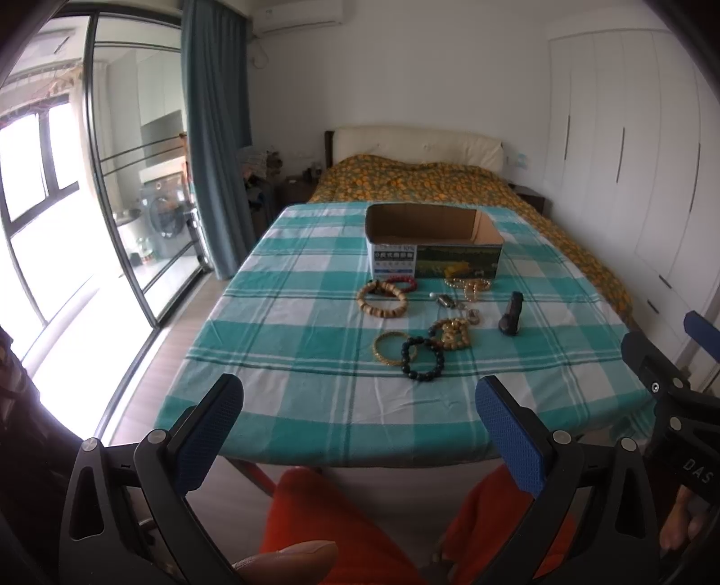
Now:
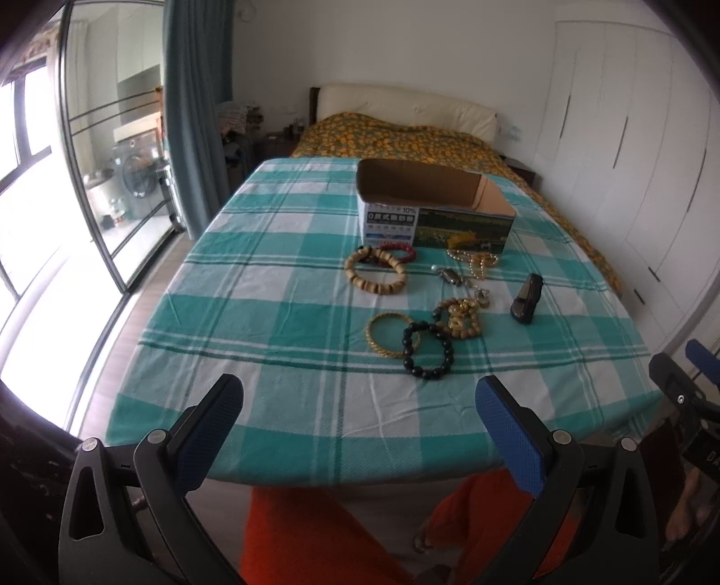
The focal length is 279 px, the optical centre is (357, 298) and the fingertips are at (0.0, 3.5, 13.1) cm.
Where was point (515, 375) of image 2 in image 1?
[501, 377]
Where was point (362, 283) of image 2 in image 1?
[370, 310]
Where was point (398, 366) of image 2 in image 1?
[398, 372]
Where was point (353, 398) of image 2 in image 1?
[361, 396]
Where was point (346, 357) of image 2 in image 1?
[356, 366]
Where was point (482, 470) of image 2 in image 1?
[469, 457]
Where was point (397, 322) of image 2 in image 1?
[398, 339]
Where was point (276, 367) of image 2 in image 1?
[301, 374]
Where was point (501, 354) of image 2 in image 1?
[487, 361]
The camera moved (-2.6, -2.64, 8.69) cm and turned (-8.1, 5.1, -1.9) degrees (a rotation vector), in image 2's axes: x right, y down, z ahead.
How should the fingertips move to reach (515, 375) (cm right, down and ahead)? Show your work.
In image 1: (501, 377)
Lens distortion: too large to triangulate
Depth ≈ 29.5 cm
Right of the camera ≈ 19.5 cm
Down from the camera ≈ 9.5 cm
From the fingertips = (right, down, depth) − fingertips = (19.5, 9.5, 29.5) − (0.0, 3.5, 13.1) = (19.5, 6.0, 16.4) cm
Is that point where the fingertips would close? no
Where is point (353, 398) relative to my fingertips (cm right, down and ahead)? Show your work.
In image 1: (361, 396)
Lens distortion: small
With the camera's turn undone = (361, 396) rotated by (8.1, -5.1, 1.9) degrees = (334, 353)
Disparity in y = 353 − 398 = -45 px
Pixels from centre = 353 − 298 = 55 px
Depth = (focal length × move down − pixels from centre × move ahead) / disparity = (279 × (-2.64) − 55 × 8.69) / (-45) = (-736.56 − 477.95) / (-45) = -1214.51 / (-45) = 27.0 cm
Right of the camera ≈ -0.4 cm
Down from the camera ≈ 10.2 cm
From the fingertips = (right, down, depth) − fingertips = (-0.4, 10.2, 27.0) − (0.0, 3.5, 13.1) = (-0.4, 6.7, 13.9) cm
Is that point where the fingertips would close? no
